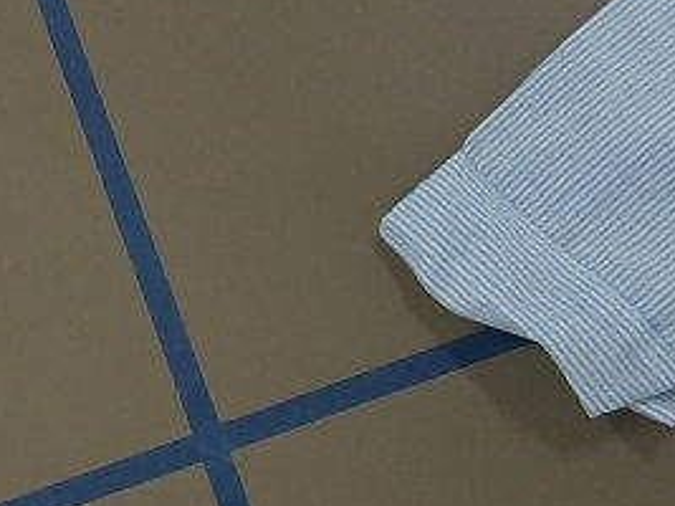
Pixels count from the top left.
What is the Euclidean distance between the point at (362, 168) and the point at (425, 320)?
(A) 57mm
(B) 27mm
=> A
Distance of the point at (509, 502) from the lens?
(A) 392mm
(B) 190mm
(C) 92mm
=> A
Estimate the camera's range to the point at (456, 228).
(A) 104mm
(B) 405mm
(C) 53mm
(D) 205mm
=> B
How far is it from the point at (557, 459) over to the point at (587, 269)?
(A) 63mm
(B) 118mm
(C) 34mm
(D) 18mm
=> A
I'd like the distance from the camera to the point at (425, 320).
(A) 404mm
(B) 283mm
=> A
Camera-to-point at (587, 269) range?
(A) 403mm
(B) 190mm
=> A
Measure how far the point at (509, 502) and the point at (456, 228) are from each other.
(A) 45mm
(B) 92mm
(C) 187mm
=> B
